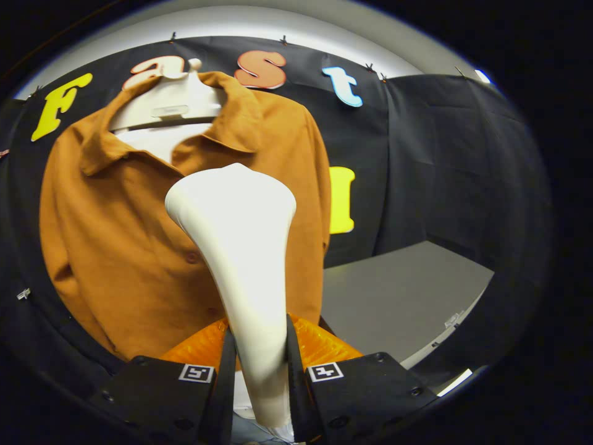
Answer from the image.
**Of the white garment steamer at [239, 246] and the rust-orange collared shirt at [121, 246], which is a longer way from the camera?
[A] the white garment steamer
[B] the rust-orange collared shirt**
[B]

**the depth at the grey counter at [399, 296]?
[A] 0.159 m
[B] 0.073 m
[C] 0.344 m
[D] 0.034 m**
[C]

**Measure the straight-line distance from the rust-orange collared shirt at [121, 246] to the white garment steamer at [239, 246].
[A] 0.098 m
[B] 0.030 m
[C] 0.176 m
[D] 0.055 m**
[C]

